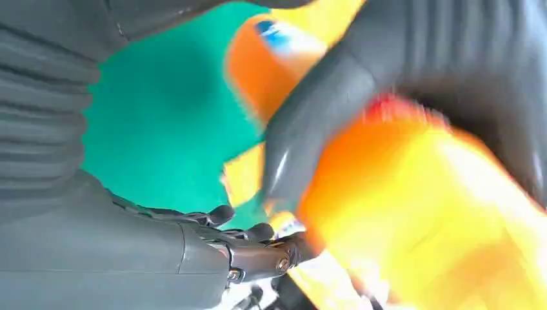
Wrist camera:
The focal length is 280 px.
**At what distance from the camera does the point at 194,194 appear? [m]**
About 0.479 m.

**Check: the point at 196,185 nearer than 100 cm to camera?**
Yes.

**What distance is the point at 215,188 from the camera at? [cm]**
About 50.7 cm.

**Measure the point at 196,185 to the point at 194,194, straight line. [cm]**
About 1.9 cm.

